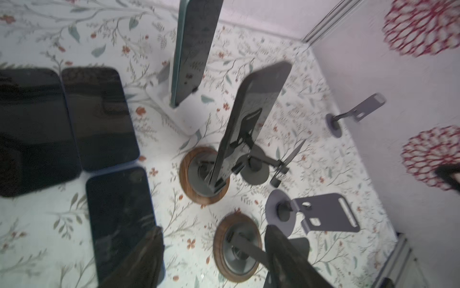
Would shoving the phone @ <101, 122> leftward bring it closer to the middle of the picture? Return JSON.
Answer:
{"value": "no"}
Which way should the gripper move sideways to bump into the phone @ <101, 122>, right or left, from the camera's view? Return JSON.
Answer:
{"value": "left"}
